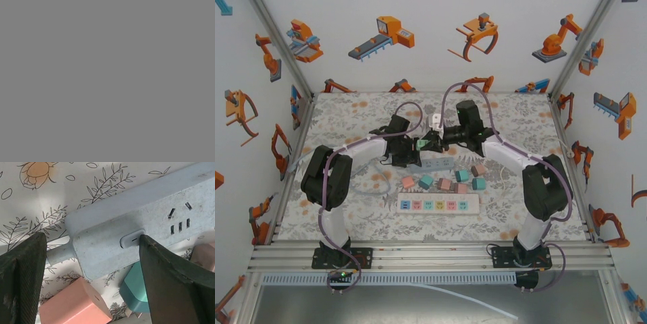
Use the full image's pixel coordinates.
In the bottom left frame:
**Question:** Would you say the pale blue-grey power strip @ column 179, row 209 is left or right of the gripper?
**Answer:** right

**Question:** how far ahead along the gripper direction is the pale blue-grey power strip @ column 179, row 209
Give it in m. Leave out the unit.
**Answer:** 0.015

